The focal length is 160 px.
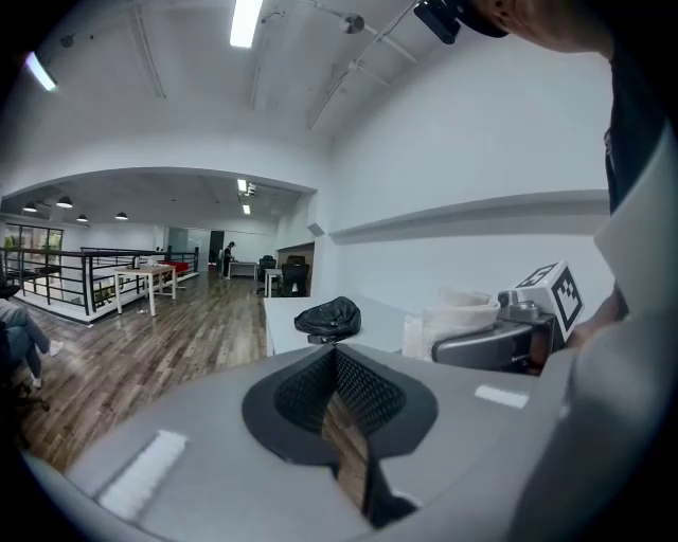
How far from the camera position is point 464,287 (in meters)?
0.81

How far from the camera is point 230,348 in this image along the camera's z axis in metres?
1.58

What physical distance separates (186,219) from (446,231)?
7338 mm

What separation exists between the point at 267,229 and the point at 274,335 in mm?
6248

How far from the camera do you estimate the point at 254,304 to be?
3.38 metres

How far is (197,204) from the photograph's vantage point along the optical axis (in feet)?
15.47

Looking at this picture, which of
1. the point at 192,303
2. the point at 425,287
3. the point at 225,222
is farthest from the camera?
the point at 225,222

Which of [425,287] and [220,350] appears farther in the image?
[220,350]

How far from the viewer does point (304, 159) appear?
2.08 m

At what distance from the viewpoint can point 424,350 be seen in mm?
136

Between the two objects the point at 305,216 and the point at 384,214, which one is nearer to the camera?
the point at 384,214

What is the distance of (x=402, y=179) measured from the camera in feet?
3.58

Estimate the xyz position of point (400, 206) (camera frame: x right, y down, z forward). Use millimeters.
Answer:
(508, -456, 1102)

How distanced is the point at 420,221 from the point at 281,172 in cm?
188.3

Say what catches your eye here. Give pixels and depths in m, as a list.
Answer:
- black backpack (328,317): 0.831 m

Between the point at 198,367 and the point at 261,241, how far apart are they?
556.6cm

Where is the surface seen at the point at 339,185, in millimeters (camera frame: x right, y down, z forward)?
(86, -1089, 1981)

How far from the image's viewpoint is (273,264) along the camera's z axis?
4604 millimetres
